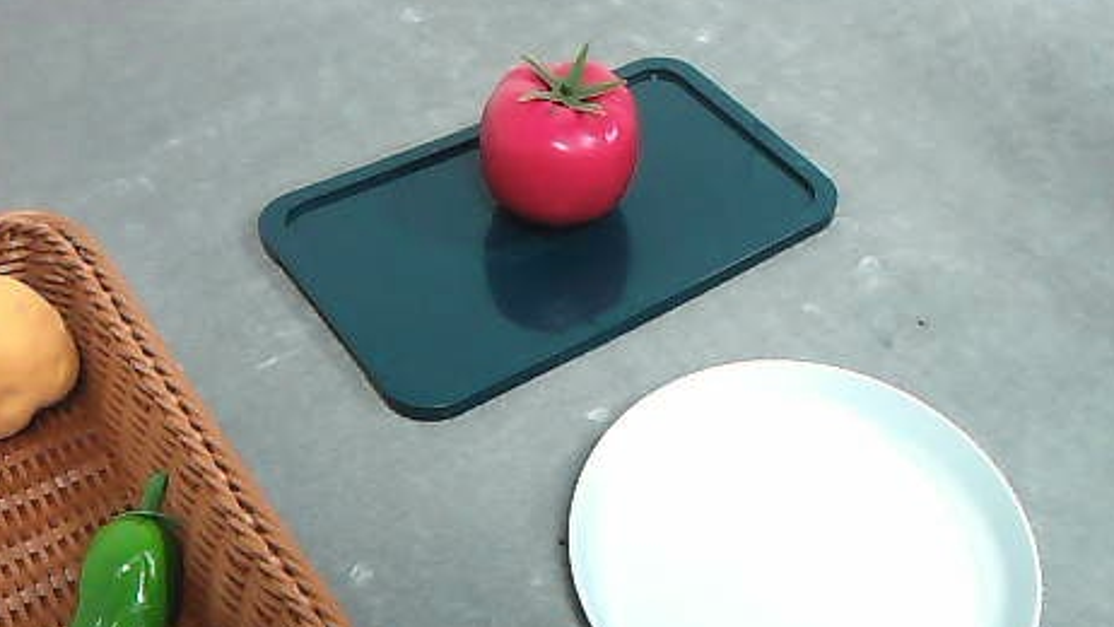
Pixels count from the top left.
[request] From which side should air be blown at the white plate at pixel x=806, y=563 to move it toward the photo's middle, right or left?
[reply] right
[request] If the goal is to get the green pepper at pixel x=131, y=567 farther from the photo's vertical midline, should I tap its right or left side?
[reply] right
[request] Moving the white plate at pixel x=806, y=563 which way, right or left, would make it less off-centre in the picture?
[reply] left
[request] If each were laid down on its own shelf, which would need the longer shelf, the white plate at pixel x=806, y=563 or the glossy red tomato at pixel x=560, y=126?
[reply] the white plate
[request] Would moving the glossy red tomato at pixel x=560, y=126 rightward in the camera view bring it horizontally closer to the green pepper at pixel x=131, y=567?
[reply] no
